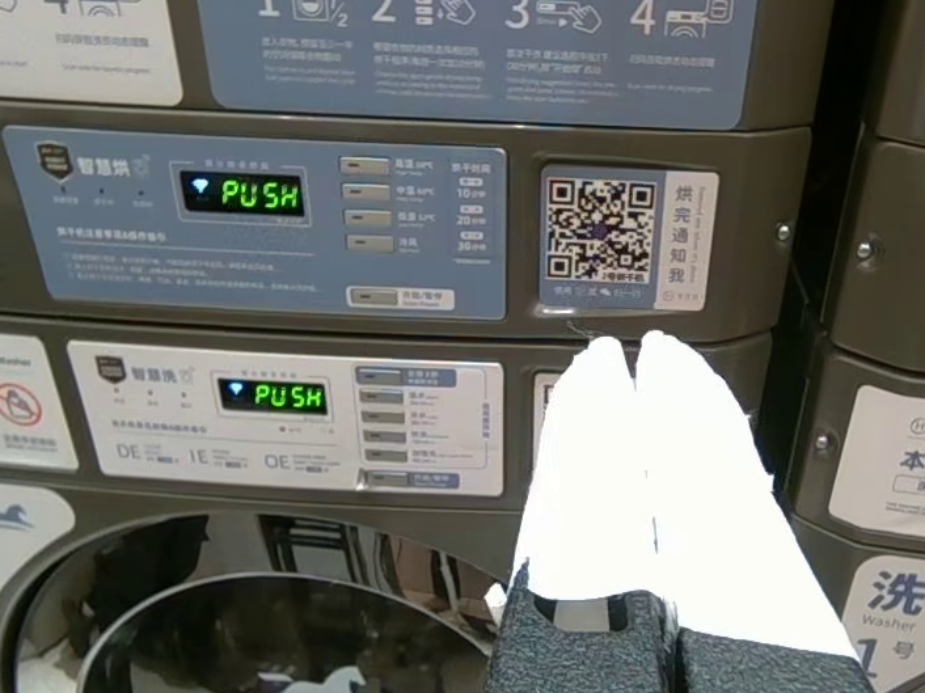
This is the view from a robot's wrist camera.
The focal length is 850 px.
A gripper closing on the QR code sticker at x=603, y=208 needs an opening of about 62 mm.
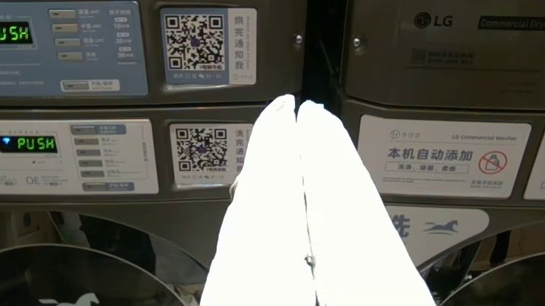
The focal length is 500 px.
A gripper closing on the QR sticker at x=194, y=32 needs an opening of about 64 mm.
